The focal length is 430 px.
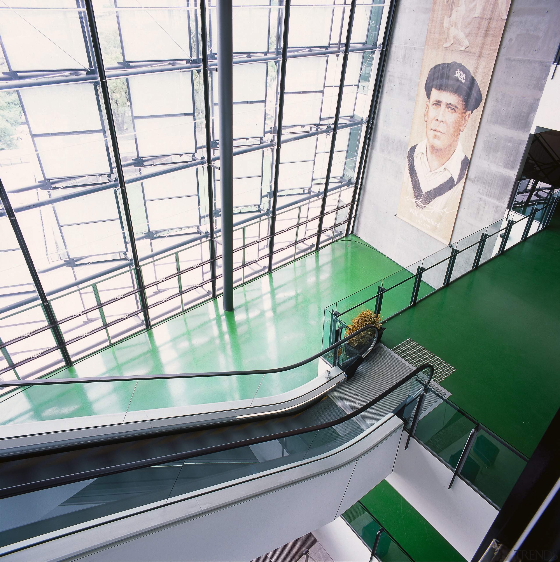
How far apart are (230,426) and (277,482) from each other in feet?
4.35

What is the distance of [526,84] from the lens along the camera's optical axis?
30.3 feet

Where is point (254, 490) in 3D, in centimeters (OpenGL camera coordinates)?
(-26, -214, -434)

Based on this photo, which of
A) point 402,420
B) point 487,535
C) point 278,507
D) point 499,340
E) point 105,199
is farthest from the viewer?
point 105,199

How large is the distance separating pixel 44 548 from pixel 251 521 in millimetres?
1979

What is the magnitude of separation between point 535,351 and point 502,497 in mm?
3108

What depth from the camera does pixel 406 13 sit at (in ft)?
37.8

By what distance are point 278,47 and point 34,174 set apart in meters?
6.20

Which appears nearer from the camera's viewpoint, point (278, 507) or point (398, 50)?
point (278, 507)

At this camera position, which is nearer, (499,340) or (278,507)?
(278,507)

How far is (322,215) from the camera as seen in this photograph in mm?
13609

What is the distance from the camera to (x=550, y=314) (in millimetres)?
7891

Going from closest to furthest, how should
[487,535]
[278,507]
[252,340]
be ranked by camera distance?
[487,535] < [278,507] < [252,340]

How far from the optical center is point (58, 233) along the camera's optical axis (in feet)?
29.2

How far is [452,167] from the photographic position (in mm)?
11430

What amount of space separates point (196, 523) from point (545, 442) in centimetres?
325

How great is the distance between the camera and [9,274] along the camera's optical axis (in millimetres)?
8469

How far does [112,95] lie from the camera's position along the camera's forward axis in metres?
8.38

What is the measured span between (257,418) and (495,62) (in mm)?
9463

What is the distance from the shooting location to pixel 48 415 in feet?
24.7

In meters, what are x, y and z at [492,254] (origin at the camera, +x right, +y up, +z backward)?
(4.71, 0.58, -9.42)

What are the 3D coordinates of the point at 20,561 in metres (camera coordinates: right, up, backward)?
(-1.91, -2.07, -3.13)

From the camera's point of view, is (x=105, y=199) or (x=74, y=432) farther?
(x=105, y=199)
